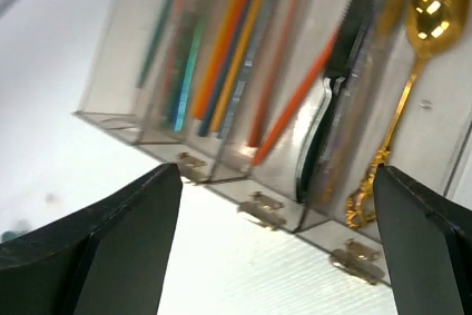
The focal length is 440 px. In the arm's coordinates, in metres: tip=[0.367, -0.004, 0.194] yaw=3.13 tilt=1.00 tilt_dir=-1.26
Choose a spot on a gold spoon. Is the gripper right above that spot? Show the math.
Gold spoon: at (422, 60)
Going straight down, the gripper lands at: (397, 156)
Error right in the image ≈ 0.020 m
Error up in the image ≈ 0.070 m
Image right, in the arm's axes = (cos(yaw), sin(yaw)) = (cos(3.13), sin(3.13)) = (-1.000, 0.012)
Image up, in the arm's axes = (-sin(yaw), cos(yaw)) = (-0.012, -1.000)
Move = error right × image right + error up × image up = 0.020 × (-1.000, 0.012) + 0.070 × (-0.012, -1.000) = (-0.021, -0.070) m
New position = tip + move = (0.367, -0.004) + (-0.021, -0.070) = (0.346, -0.074) m
Distance to move = √((-0.021)² + (-0.070)²) = 0.073 m
Lined up (within 0.02 m)? 0.073 ≥ 0.02, so no
